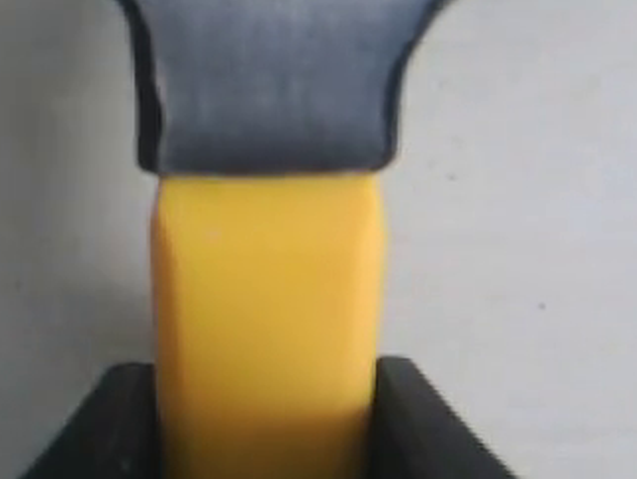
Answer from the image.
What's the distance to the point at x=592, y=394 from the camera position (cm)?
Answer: about 15.4 centimetres
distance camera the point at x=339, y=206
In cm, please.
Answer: about 9.6 centimetres
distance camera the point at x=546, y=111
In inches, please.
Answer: about 5.5 inches
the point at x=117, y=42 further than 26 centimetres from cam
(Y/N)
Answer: N
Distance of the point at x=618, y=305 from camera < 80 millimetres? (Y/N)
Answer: N
